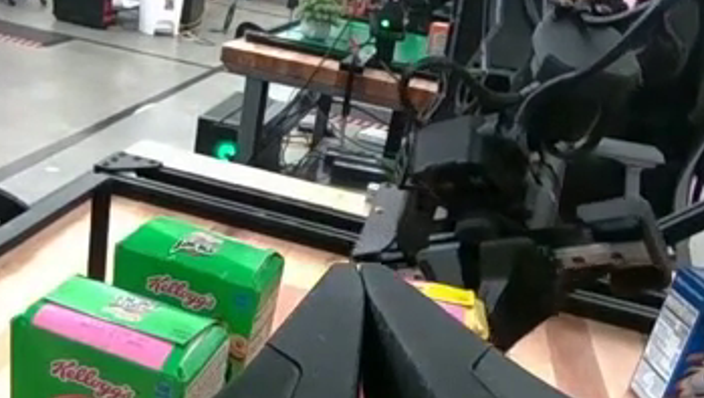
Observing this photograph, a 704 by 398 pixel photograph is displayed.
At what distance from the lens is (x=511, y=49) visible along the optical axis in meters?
0.50

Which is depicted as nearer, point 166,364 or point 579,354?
point 166,364

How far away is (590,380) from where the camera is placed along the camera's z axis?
1.933ft

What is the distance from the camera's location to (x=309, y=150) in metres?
2.81

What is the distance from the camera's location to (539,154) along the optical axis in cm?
41.9

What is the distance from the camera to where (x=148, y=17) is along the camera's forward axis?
17.242 ft

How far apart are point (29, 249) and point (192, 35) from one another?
5365 millimetres

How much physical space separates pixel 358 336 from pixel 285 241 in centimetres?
64.5

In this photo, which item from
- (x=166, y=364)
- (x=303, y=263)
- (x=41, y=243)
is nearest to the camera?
(x=166, y=364)

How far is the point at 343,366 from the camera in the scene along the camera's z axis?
70mm

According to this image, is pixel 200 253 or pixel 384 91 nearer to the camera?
pixel 200 253

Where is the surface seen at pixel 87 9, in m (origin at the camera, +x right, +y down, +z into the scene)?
(-2.212, -1.586, 5.270)

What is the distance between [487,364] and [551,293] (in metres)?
0.32

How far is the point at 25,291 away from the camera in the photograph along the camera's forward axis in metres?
0.54

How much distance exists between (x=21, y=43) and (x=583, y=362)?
518.8 cm

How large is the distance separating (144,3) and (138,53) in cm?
48.3

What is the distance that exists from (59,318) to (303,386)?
0.21 m

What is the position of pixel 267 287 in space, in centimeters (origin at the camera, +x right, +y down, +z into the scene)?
(-4.1, 4.2, 31.0)

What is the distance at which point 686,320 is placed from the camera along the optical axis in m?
0.53

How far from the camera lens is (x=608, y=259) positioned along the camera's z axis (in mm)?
370

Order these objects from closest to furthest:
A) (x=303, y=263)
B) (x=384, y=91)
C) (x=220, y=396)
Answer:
(x=220, y=396) < (x=303, y=263) < (x=384, y=91)

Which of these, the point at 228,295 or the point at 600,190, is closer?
the point at 228,295

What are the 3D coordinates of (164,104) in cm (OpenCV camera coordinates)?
(-120.5, -60.8, 410.2)
